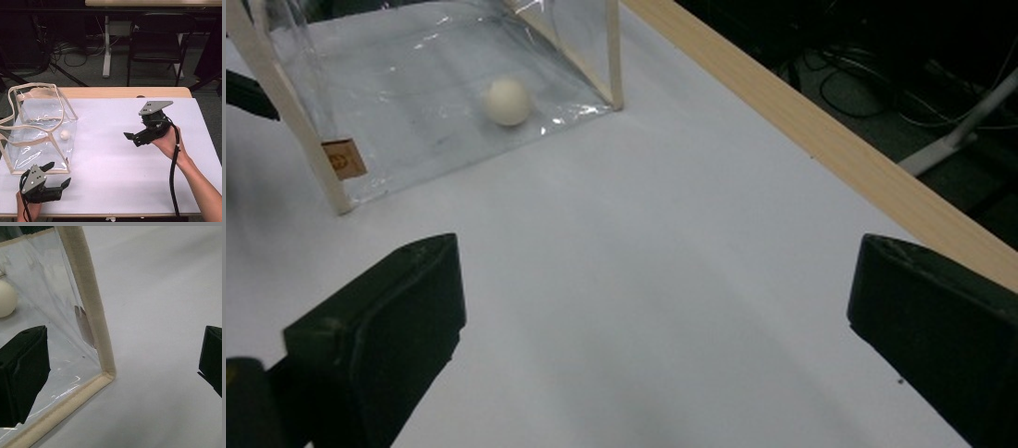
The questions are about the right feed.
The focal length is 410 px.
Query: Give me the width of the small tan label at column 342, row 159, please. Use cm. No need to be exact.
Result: About 2 cm
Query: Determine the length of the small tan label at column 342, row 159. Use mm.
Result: About 28 mm
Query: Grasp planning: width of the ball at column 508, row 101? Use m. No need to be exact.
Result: About 0.04 m
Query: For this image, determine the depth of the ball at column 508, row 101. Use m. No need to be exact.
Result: About 0.34 m
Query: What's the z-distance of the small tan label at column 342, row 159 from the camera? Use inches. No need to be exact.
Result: About 10 in
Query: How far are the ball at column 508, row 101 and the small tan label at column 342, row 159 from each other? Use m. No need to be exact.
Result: About 0.13 m
